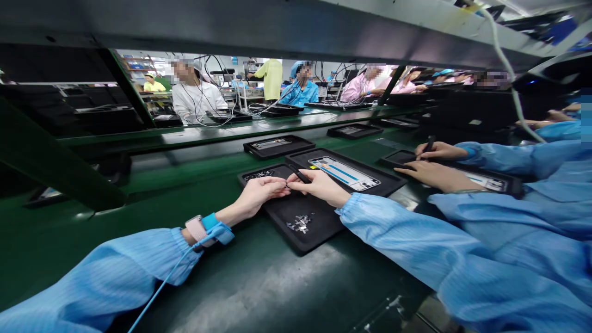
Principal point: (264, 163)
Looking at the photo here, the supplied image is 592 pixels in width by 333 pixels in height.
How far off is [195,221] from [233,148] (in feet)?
1.457

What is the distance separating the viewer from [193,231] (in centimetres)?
18.0

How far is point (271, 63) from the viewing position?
2644 mm

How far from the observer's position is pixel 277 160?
1.590 feet

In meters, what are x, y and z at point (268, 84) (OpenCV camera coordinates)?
(0.079, -2.080, 2.855)

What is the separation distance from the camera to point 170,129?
0.840 meters

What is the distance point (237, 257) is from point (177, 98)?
5.098 feet

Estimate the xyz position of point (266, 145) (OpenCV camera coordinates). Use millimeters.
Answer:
(6, -101, 575)

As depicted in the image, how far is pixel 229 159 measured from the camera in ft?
1.649

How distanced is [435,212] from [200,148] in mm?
729

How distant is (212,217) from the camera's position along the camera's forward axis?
199 millimetres

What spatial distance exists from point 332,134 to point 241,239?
0.688 metres

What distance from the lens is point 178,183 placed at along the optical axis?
1.186 ft

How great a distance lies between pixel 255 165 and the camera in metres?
0.455

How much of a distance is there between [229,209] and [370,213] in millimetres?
194

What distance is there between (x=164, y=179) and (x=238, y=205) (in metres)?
0.278

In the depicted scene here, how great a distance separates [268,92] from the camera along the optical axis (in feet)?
9.218

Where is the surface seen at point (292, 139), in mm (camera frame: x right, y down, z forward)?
(120, -146, 626)
